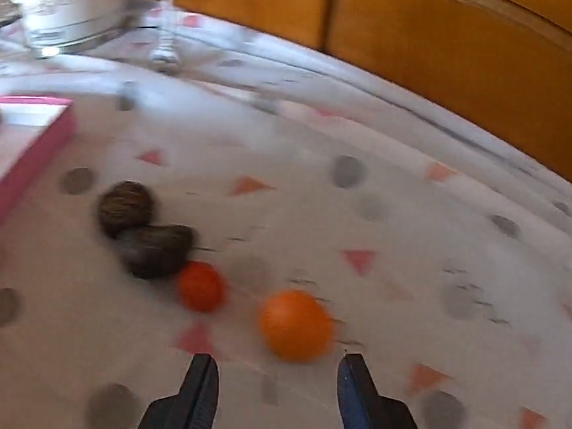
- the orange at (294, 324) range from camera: 21.2 cm
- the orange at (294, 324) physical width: 3.6 cm
